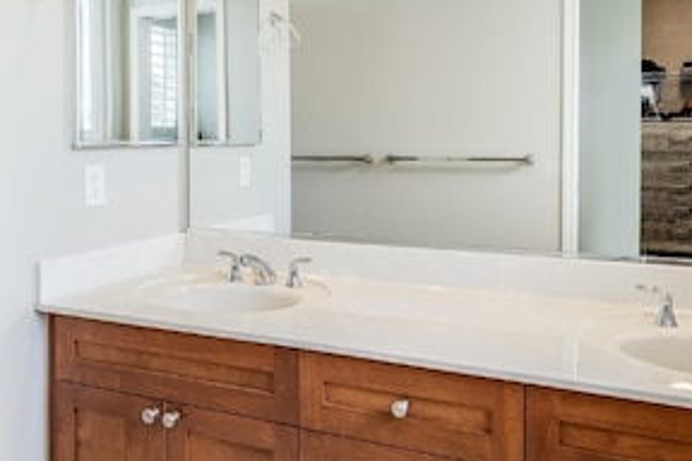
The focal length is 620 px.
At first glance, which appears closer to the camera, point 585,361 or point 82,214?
point 585,361

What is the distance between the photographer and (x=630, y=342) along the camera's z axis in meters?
1.42

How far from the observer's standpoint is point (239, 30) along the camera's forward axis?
2091 mm

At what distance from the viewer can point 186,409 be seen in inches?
64.2

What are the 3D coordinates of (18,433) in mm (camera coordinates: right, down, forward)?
(-858, 510, 1784)

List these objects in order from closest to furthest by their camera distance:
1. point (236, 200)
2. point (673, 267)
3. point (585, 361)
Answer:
point (585, 361) < point (673, 267) < point (236, 200)

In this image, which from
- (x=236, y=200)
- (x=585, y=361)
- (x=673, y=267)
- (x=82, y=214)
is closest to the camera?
(x=585, y=361)

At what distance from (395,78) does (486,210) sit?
492 mm

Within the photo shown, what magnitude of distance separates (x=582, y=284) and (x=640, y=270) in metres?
0.15

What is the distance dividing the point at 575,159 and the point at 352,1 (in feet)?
2.77

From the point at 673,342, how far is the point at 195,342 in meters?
1.11

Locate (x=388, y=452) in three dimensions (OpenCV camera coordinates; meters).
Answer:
(0.09, 0.45, 1.39)

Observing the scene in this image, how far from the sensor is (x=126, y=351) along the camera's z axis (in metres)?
1.70

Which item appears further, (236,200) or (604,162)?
(236,200)

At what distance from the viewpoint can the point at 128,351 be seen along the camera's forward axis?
5.57 ft

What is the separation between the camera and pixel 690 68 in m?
1.50

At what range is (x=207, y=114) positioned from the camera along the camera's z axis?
7.11 feet

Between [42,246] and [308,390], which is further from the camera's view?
[42,246]

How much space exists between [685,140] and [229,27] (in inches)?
58.3

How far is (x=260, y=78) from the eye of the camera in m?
2.09

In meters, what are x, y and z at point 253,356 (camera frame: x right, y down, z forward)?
(-0.21, 0.28, 1.52)

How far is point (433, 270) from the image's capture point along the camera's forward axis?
1.87 meters

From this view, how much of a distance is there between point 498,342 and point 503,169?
1.93 ft
